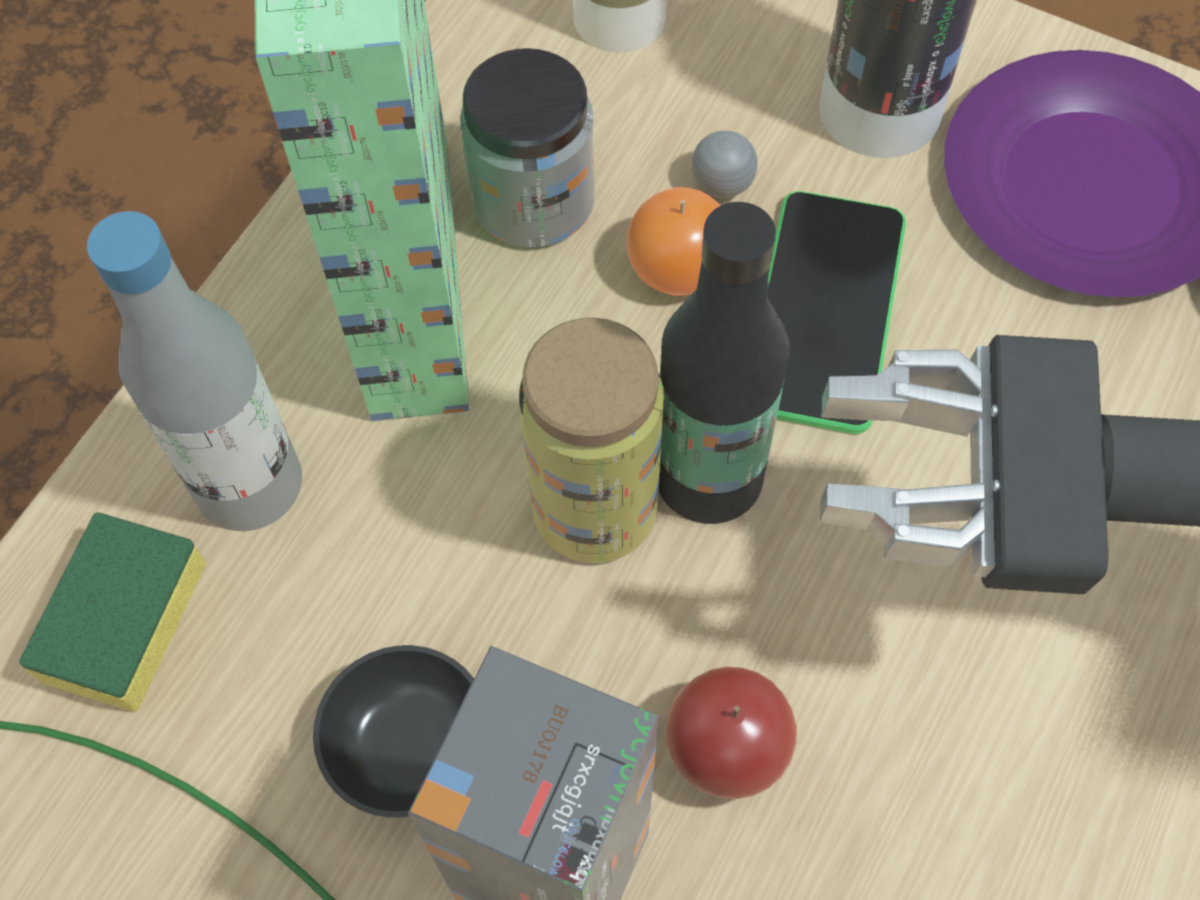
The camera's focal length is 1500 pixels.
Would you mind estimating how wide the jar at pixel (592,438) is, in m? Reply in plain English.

0.064 metres

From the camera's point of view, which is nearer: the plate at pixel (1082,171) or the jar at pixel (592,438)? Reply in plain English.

It looks like the jar is nearer.

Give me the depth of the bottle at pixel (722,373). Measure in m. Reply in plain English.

0.674 metres.

